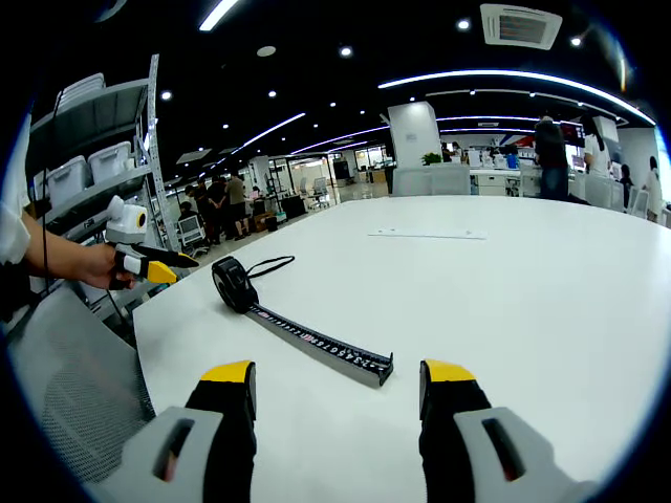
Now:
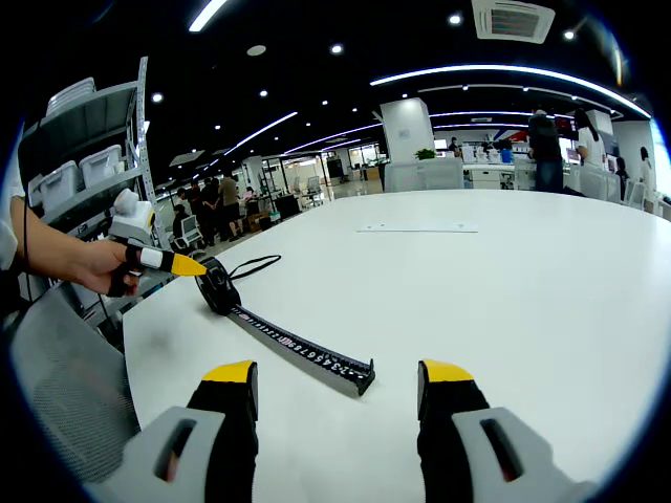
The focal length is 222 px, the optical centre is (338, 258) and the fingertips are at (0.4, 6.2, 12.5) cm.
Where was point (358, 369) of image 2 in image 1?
[379, 362]
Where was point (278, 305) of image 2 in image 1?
[296, 304]
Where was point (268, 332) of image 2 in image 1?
[290, 329]
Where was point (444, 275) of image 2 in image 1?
[452, 279]
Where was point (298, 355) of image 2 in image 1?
[321, 350]
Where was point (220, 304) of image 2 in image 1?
[238, 302]
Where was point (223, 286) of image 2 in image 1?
[242, 285]
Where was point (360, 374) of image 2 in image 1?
[380, 366]
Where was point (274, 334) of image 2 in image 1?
[295, 331]
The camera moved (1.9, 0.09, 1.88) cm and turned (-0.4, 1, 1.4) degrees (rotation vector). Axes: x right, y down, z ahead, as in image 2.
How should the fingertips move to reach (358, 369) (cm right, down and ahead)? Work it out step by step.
Match in image 1: (379, 362)
Lens distortion: too large to triangulate
Depth: about 16.3 cm
Right of the camera: about 1.6 cm
Down from the camera: about 9.0 cm
Offset = (right, down, depth) - fingertips = (1.6, 9.0, 16.3) - (0.4, 6.2, 12.5) = (1.2, 2.8, 3.8) cm
Between the fingers? no
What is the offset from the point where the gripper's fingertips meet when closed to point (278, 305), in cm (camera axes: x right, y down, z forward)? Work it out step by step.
Match in image 1: (296, 304)
Lens distortion: too large to triangulate
Depth: about 30.9 cm
Right of the camera: about -8.8 cm
Down from the camera: about 6.8 cm
Offset = (right, down, depth) - fingertips = (-8.8, 6.8, 30.9) - (0.4, 6.2, 12.5) = (-9.2, 0.6, 18.4) cm
Between the fingers? no
